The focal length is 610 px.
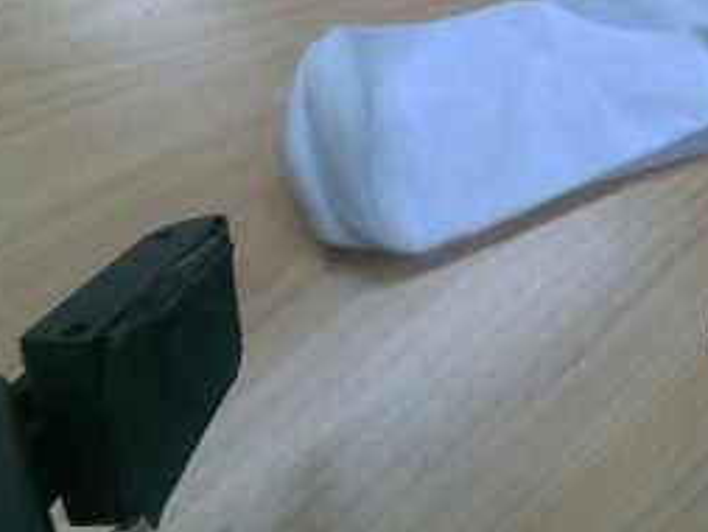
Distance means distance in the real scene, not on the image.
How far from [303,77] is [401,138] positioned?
0.03 m

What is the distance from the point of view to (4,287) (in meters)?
0.18

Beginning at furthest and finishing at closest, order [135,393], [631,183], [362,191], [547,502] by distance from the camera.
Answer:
[631,183], [362,191], [547,502], [135,393]

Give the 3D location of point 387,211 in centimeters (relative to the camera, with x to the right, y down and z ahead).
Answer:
(1.0, -1.5, 17.1)

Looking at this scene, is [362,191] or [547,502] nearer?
[547,502]

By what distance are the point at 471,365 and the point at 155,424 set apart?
9.8cm

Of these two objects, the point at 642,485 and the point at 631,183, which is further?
the point at 631,183

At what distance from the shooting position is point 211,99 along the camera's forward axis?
0.688 feet

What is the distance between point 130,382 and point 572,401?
0.12 m

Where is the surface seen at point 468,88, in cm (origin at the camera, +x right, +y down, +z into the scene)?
(3.8, -5.8, 19.6)

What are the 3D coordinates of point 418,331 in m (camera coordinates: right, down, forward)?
(0.018, 0.018, 0.166)

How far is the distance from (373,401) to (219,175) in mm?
86

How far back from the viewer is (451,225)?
0.17 m

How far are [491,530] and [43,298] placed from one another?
0.13 metres

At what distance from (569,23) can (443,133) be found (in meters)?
0.07

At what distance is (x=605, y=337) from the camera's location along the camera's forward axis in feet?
0.53

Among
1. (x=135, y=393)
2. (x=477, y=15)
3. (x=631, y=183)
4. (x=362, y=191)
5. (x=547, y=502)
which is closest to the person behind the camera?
(x=135, y=393)

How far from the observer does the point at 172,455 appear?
0.09 metres

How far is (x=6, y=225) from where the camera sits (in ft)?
0.62

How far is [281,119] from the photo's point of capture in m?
0.20

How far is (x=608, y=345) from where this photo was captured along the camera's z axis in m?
0.16

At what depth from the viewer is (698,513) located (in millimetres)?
139

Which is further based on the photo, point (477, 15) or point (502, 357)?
point (477, 15)
